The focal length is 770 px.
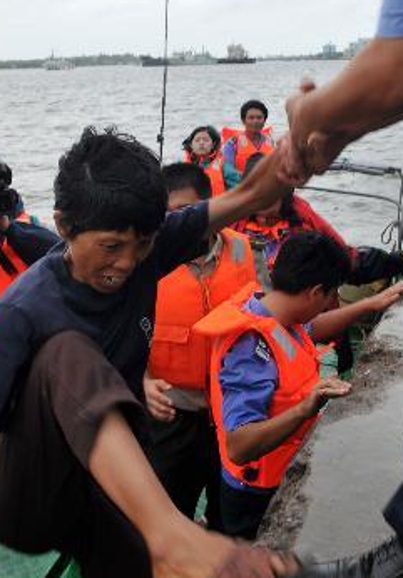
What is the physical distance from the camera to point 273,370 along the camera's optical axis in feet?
9.36

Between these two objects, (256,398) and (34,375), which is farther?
(256,398)

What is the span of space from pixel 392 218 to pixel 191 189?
37.8 feet

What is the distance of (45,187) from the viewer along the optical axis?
17027mm

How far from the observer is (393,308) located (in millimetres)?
4164

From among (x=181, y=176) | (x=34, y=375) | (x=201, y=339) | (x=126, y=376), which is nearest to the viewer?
(x=34, y=375)

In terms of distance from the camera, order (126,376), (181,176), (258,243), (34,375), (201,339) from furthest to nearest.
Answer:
(258,243)
(181,176)
(201,339)
(126,376)
(34,375)

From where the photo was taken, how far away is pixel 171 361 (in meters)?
3.44

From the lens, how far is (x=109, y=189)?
6.40ft

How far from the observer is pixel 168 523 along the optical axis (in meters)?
1.63

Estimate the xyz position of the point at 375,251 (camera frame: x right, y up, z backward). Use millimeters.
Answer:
(1000, 217, -4413)

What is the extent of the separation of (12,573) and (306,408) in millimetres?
1590

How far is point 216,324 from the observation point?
2.79 m

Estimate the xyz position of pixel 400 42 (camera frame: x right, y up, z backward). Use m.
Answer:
(0.36, 0.45, -1.38)

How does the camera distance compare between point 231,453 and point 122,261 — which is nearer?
point 122,261

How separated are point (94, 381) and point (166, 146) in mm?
22242

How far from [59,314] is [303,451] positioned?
1145mm

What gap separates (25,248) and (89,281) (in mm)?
1893

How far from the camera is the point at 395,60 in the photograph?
1.40 metres

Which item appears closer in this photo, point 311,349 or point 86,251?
point 86,251

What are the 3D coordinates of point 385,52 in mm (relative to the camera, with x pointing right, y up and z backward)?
(343, 441, -1406)

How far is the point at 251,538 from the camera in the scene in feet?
9.99

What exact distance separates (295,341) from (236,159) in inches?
193
